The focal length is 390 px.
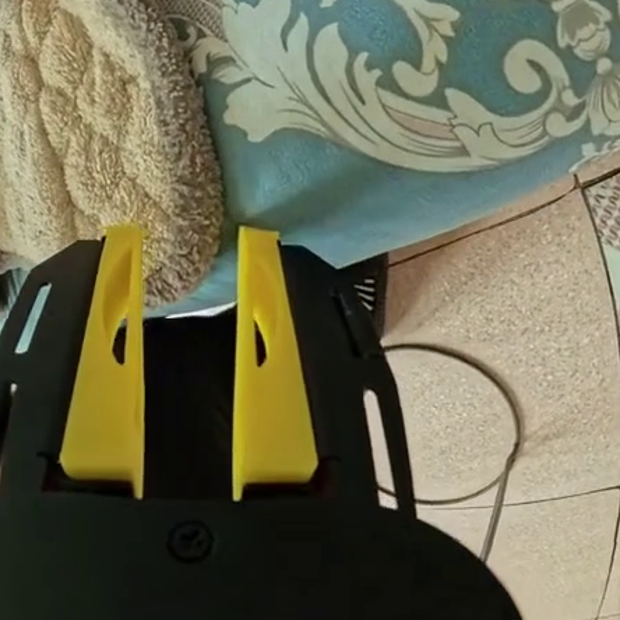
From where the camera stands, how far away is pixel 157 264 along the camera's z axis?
18.1 centimetres

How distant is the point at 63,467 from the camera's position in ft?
0.18

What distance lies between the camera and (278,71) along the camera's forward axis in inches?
5.28

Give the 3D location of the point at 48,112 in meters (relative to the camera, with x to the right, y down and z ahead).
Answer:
(-0.148, -0.114, 0.171)

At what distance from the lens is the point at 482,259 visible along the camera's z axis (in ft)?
2.04

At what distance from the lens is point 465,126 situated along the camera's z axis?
0.397 feet

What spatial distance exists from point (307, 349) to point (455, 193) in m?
0.10

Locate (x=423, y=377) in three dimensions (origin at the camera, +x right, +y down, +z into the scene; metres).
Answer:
(0.221, 0.131, 0.760)

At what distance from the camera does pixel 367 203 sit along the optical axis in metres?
0.15

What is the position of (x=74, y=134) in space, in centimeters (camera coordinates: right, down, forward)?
(-13.1, -9.8, 17.8)

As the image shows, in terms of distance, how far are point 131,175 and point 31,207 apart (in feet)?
0.33

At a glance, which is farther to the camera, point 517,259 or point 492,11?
point 517,259

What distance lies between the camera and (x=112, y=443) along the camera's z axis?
2.38 inches

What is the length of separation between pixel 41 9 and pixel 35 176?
0.11 metres

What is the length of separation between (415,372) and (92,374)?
745 millimetres

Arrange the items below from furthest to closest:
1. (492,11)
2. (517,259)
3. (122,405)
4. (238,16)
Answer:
(517,259) > (238,16) > (492,11) > (122,405)

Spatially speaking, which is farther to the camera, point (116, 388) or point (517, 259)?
point (517, 259)

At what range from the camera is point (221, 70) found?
14.3cm

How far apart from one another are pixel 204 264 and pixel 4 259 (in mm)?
253

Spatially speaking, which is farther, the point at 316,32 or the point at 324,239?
the point at 324,239

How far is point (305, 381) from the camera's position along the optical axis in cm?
8.1

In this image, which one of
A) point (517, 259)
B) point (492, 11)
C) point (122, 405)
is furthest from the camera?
point (517, 259)

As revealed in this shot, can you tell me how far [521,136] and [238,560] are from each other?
0.461 ft
